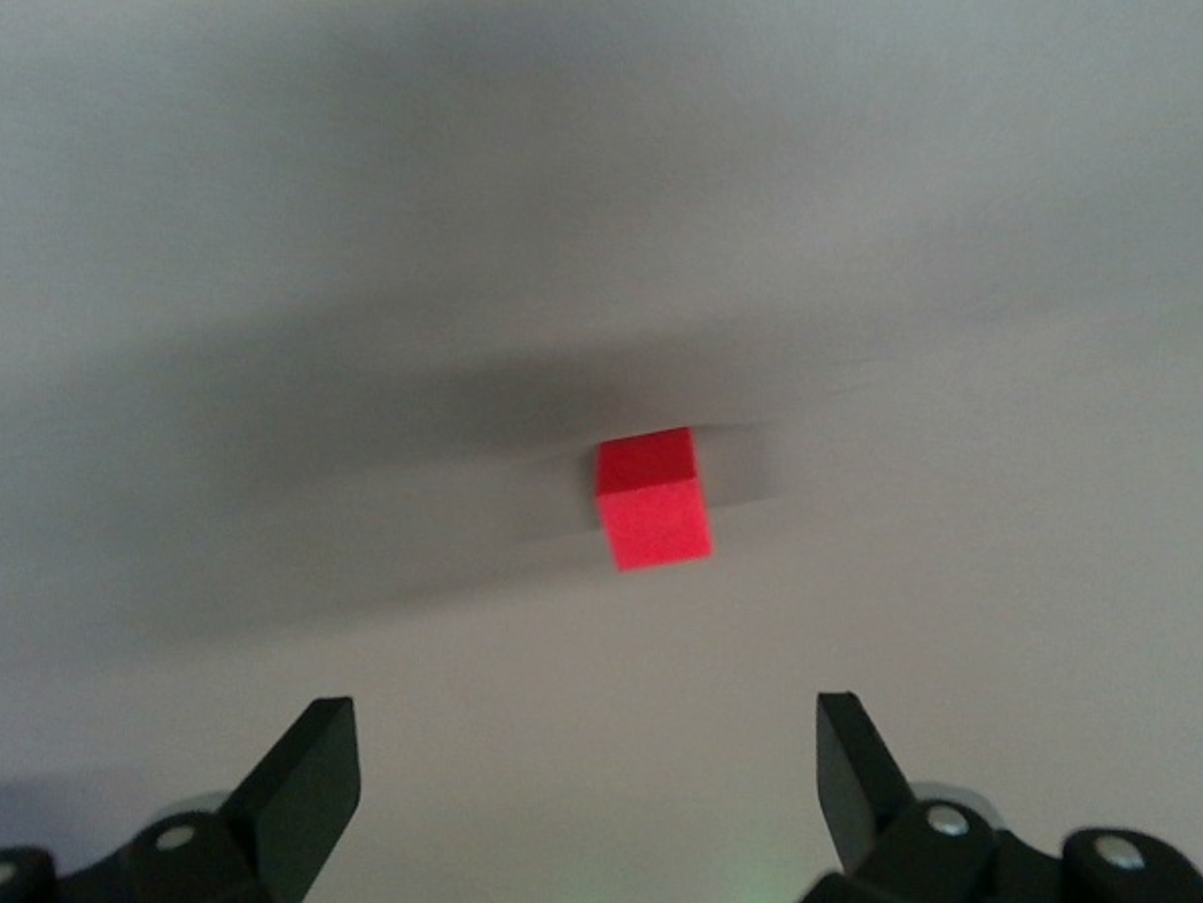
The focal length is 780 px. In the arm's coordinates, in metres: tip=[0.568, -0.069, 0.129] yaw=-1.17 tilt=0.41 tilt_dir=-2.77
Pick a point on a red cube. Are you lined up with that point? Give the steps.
Red cube: pixel (649, 498)
Spot straight below the gripper: (610, 393)
Error right in the image ≈ 0.014 m
Error up in the image ≈ -0.022 m
Image right, in the arm's axes = (cos(yaw), sin(yaw)) = (cos(-1.17), sin(-1.17)) = (0.390, -0.921)
Image up, in the arm's axes = (-sin(yaw), cos(yaw)) = (0.921, 0.390)
Move = error right × image right + error up × image up = 0.014 × (0.390, -0.921) + (-0.022) × (0.921, 0.390) = (-0.015, -0.021) m
Target = tip + move = (0.568, -0.069) + (-0.015, -0.021) = (0.553, -0.090) m
Length of the move = √((-0.015)² + (-0.021)²) = 0.026 m
Lined up (within 0.02 m)? 0.026 ≥ 0.02, so no
